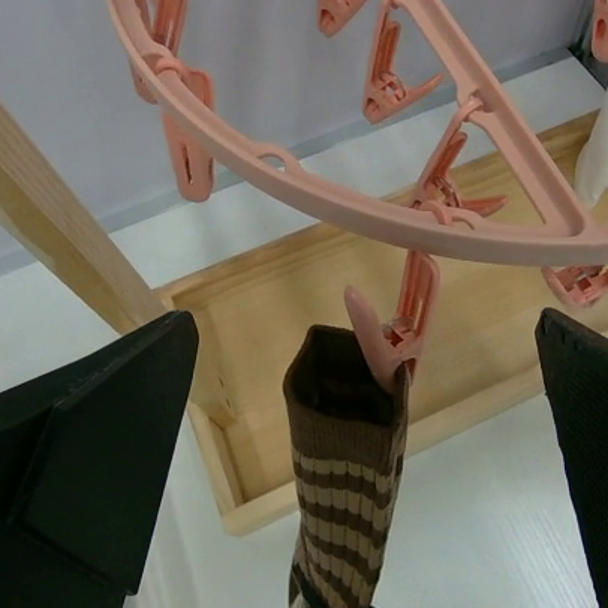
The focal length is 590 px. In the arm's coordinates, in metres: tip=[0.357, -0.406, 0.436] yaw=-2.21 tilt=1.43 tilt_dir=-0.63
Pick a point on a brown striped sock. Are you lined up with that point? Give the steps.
Brown striped sock: pixel (346, 481)
Going straight down, the gripper lands at: (379, 525)
Gap right in the picture ≈ -0.009 m
Gap up in the picture ≈ -0.020 m, after correcting for the viewing angle (in raw pixels, the point is above the landing spot)
Picture right, in the arm's axes = (cos(yaw), sin(yaw)) = (cos(-2.21), sin(-2.21)) = (-0.597, -0.803)
Picture up, in the arm's axes = (-sin(yaw), cos(yaw)) = (0.803, -0.597)
Move = gap right × picture right + gap up × picture up = -0.009 × (-0.597, -0.803) + (-0.020) × (0.803, -0.597) = (-0.011, 0.019) m
Goal = tip + move = (0.357, -0.406) + (-0.011, 0.019) = (0.346, -0.387) m
Length of the move = √((-0.011)² + 0.019²) = 0.022 m
Lined up (within 0.02 m)? 0.022 ≥ 0.02, so no
